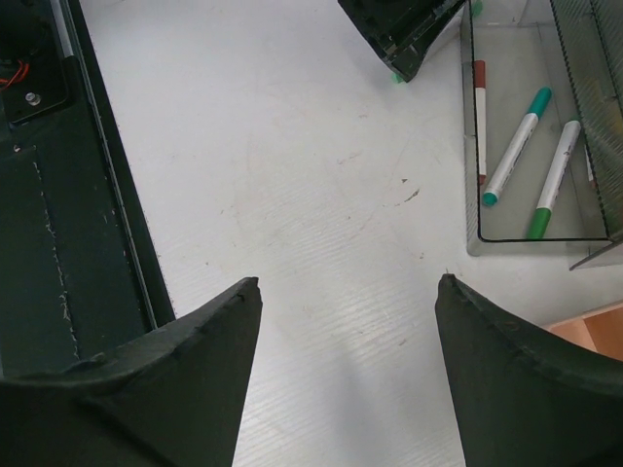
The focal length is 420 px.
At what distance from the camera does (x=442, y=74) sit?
0.401 meters

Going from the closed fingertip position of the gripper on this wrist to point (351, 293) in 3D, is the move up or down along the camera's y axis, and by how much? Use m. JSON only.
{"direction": "down", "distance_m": 0.031}

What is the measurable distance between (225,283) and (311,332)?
3.47 inches

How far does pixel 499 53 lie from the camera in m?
0.397

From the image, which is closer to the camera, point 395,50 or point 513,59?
point 395,50

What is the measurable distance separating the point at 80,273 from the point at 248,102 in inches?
8.87

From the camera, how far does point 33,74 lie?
481mm

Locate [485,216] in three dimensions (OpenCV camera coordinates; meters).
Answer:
(0.151, -0.015, 0.353)

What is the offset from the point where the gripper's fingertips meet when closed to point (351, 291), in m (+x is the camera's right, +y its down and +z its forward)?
(0.021, 0.030, 0.205)

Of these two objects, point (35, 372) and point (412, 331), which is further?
point (35, 372)

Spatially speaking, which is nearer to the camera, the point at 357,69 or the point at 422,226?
the point at 422,226

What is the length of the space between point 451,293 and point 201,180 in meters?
0.328

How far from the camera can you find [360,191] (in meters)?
0.379

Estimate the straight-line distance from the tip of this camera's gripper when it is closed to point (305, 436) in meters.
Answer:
0.226

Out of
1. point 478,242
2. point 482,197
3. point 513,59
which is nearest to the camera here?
point 478,242

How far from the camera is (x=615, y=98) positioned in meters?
0.256

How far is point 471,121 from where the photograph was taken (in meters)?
0.364

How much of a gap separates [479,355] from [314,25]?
427 millimetres

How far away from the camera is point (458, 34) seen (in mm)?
413

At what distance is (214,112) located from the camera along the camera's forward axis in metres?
0.432

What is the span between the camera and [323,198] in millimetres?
383

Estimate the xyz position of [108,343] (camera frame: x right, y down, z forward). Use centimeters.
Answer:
(-17.4, 9.5, 37.8)

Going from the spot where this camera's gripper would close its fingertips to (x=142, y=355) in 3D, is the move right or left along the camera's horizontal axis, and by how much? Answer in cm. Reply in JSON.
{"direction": "left", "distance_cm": 4.6}

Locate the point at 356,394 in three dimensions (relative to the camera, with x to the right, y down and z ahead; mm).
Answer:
(36, 127, 328)

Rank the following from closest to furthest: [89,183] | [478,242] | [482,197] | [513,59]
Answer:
[478,242] → [482,197] → [513,59] → [89,183]

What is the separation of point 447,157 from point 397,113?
0.213 feet

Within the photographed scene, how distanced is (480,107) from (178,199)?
295 millimetres
